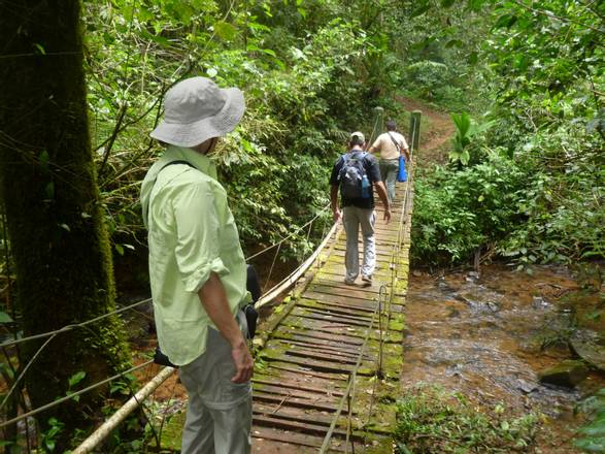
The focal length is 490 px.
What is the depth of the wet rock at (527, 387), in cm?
531.6
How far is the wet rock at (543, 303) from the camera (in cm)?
764.1
